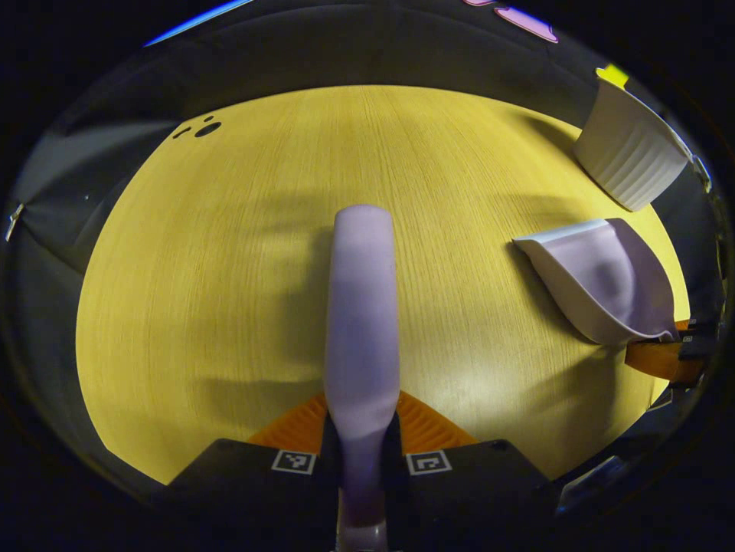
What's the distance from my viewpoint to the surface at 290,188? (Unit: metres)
Looks like 0.215 m.
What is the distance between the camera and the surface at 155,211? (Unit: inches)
About 8.7 in from the camera.
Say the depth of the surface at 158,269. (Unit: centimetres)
That's 18.5 cm.
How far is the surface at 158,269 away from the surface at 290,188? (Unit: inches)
Looks like 6.7 in.
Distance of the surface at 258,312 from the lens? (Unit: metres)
It's about 0.168 m away.
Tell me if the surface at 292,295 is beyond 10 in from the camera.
No
